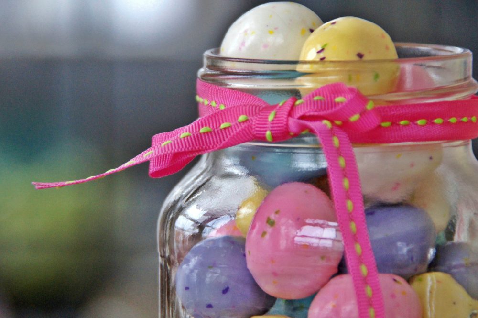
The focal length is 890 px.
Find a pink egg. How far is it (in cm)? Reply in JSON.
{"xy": [293, 241], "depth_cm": 22.0}
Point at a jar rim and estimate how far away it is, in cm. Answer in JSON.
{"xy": [418, 48], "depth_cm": 27.3}
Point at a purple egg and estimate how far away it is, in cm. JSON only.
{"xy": [399, 239], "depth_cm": 22.3}
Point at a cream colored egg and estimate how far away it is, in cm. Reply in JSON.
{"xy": [395, 170], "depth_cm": 23.2}
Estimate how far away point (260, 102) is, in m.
0.234
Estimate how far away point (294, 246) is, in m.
0.219
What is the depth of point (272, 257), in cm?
22.0
